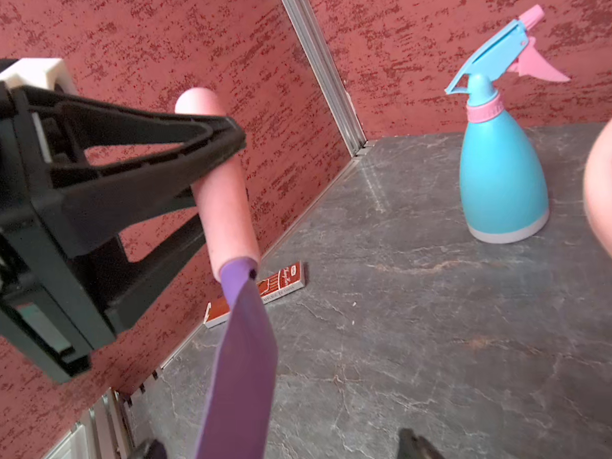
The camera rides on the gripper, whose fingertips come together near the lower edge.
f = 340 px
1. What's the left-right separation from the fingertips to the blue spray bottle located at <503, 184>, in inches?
9.2 in to the right or so.
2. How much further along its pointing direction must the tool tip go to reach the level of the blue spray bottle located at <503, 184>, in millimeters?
294 mm from the fingertips.
